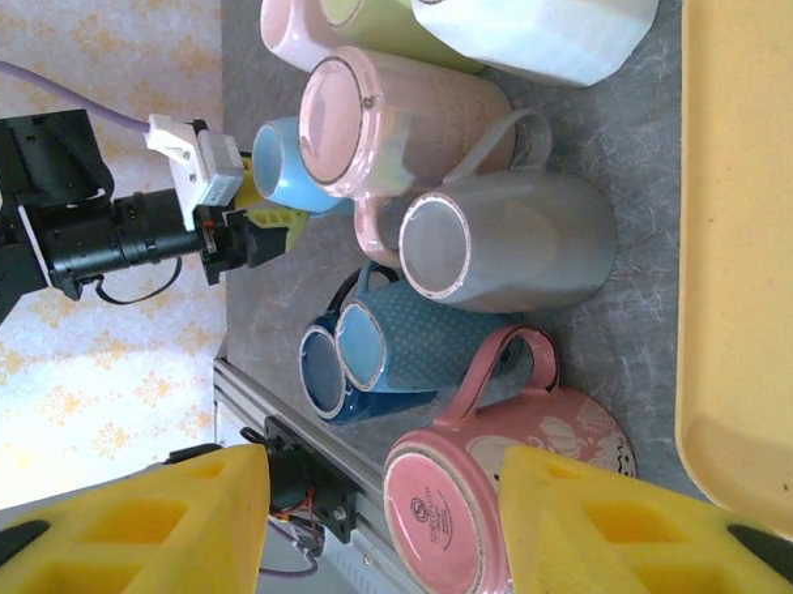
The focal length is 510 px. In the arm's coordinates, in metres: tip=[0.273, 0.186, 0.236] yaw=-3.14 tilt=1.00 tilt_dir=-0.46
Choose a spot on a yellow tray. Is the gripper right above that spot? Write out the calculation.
Yellow tray: at (737, 320)
Where the gripper would land: (790, 336)
Gap right in the image ≈ -0.020 m
Gap up in the image ≈ 0.005 m
Image right, in the arm's axes = (cos(yaw), sin(yaw)) = (cos(-3.14), sin(-3.14)) = (-1.000, -0.002)
Image up, in the arm's axes = (-sin(yaw), cos(yaw)) = (0.002, -1.000)
Move = gap right × image right + gap up × image up = -0.020 × (-1.000, -0.002) + 0.005 × (0.002, -1.000) = (0.020, -0.005) m
Goal = tip + move = (0.273, 0.186) + (0.020, -0.005) = (0.293, 0.181) m
Length of the move = √(0.020² + (-0.005)²) = 0.021 m
Lined up (within 0.02 m)? 0.021 ≥ 0.02, so no
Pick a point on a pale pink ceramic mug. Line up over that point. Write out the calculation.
Pale pink ceramic mug: at (392, 123)
Where the gripper would land: (790, 336)
Gap right in the image ≈ -0.149 m
Gap up in the image ≈ 0.104 m
Image right, in the arm's axes = (cos(yaw), sin(yaw)) = (cos(-3.14), sin(-3.14)) = (-1.000, -0.002)
Image up, in the arm's axes = (-sin(yaw), cos(yaw)) = (0.002, -1.000)
Move = gap right × image right + gap up × image up = -0.149 × (-1.000, -0.002) + 0.104 × (0.002, -1.000) = (0.149, -0.104) m
Goal = tip + move = (0.273, 0.186) + (0.149, -0.104) = (0.422, 0.082) m
Length of the move = √(0.149² + (-0.104)²) = 0.182 m
Lined up to begin with (within 0.02 m)? 0.182 ≥ 0.02, so no
